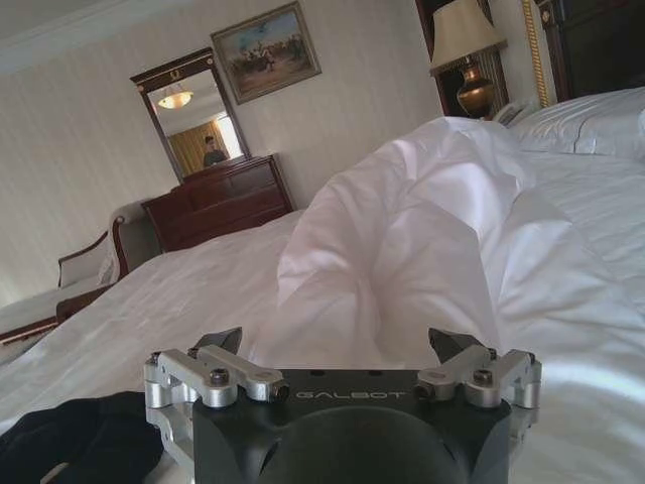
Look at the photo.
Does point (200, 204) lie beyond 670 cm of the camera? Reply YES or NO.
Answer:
NO
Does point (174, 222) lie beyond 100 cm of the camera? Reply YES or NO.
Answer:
YES
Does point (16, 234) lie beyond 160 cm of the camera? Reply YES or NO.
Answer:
YES
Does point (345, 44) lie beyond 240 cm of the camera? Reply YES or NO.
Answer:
YES
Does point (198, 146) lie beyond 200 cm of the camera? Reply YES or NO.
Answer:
YES
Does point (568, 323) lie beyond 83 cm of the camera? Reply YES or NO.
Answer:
NO
